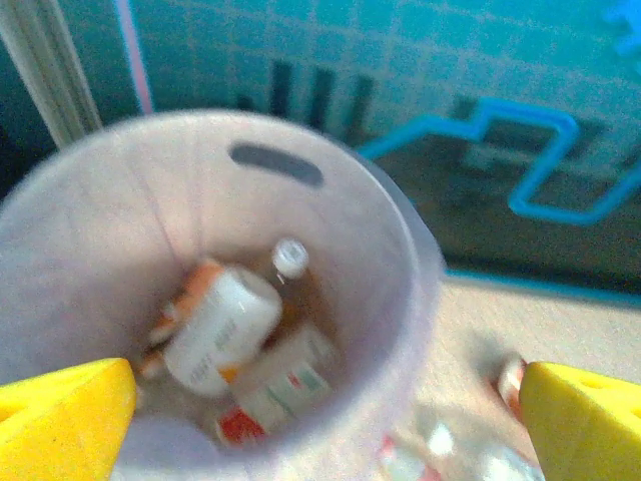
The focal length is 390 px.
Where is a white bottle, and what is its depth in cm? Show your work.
Position in the image: (223, 336)
Edge pixels: (186, 386), (263, 280)
Size in the image = √((263 − 186)² + (386 − 280)²) = 131 px
Physical size ≈ 11.2 cm
Distance from the camera = focal length × physical size ÷ size in the image = 390 × 11.2 ÷ 131 = 33.3 cm
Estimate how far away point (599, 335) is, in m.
0.604
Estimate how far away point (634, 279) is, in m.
0.638
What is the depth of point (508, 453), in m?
0.421
